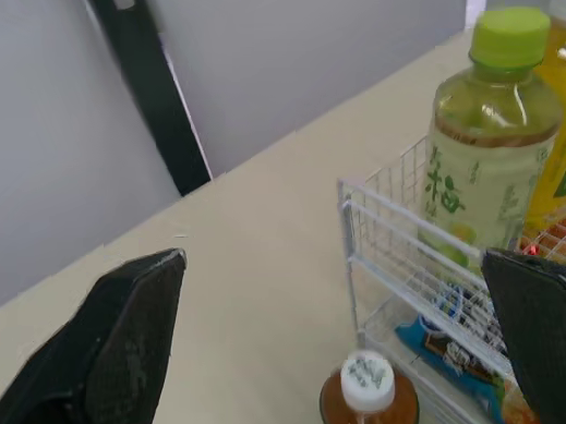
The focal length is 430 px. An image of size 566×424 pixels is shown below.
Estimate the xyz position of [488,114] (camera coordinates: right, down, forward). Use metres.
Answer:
(0.094, -0.045, 0.194)

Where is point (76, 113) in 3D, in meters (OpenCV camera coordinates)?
(-0.289, -0.138, 0.612)

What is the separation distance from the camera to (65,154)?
0.630 m

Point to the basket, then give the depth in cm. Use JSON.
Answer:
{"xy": [350, 254], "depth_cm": 29.0}

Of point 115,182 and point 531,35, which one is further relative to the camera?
point 115,182

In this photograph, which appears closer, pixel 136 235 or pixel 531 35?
pixel 531 35

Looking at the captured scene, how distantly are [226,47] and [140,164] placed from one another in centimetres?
23.5

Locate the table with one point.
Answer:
[240,286]

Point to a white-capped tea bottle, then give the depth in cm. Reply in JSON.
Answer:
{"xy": [369, 404], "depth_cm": 23.5}

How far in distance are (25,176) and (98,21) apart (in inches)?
9.27

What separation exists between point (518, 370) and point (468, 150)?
140mm

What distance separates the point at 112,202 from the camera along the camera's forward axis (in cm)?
70.7

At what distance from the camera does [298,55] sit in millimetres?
779

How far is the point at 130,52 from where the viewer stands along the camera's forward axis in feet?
1.982

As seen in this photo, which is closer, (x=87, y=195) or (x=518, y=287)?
(x=518, y=287)

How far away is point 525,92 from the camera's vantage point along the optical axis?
0.628 ft

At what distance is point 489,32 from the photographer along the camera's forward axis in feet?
0.588

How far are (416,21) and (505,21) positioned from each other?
815 mm

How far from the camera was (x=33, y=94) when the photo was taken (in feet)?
1.858

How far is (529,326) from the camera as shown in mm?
81
